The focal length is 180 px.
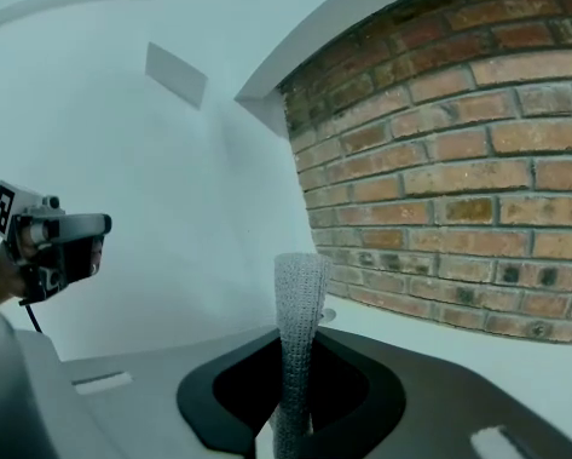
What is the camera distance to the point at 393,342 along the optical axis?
1.058 feet

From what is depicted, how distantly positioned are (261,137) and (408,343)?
650mm

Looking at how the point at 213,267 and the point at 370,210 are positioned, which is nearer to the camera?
the point at 370,210

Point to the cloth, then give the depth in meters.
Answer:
(300, 298), 0.087 meters

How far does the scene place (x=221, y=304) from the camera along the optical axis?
0.474 m

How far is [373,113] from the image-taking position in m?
0.322

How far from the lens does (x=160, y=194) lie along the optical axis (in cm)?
45.3

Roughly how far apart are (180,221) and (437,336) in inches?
27.19

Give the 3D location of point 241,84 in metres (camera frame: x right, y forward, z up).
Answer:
(-0.119, 0.393, 0.371)

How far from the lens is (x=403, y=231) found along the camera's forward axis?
34.5 centimetres

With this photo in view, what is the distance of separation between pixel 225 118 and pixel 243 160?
0.426 ft

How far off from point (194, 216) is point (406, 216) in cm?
52.1

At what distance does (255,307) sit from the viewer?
0.509 meters

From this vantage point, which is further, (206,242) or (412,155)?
(206,242)

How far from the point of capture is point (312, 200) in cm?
53.7

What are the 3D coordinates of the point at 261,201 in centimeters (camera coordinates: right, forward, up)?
(-6.8, 50.8, 7.9)

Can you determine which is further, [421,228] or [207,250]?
[207,250]

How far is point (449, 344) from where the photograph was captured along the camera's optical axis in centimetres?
25.1
